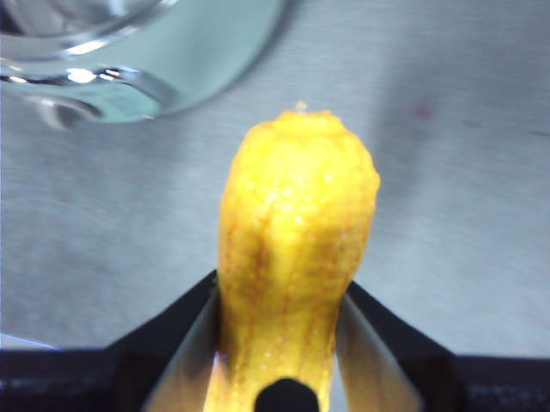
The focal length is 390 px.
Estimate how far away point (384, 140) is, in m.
0.309
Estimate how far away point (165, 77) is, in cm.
23.5
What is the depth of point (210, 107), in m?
0.322
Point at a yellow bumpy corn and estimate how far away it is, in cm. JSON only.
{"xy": [298, 201], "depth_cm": 9.2}
